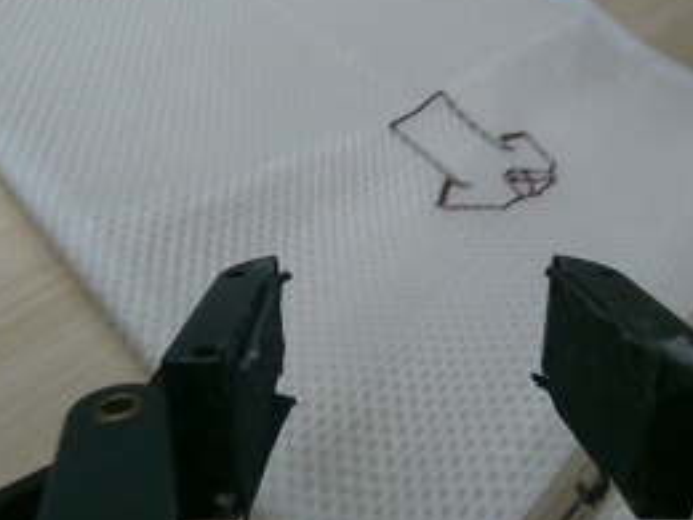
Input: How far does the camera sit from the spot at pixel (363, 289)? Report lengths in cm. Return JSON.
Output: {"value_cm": 18.4}
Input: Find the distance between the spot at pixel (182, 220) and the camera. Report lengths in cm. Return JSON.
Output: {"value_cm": 18.7}
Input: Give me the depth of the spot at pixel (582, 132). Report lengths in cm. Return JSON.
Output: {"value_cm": 25.1}
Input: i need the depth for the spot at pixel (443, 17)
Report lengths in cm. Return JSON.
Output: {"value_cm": 28.8}
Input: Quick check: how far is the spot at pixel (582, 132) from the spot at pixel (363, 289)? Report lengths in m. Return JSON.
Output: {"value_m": 0.136}
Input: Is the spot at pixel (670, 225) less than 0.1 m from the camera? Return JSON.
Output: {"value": false}
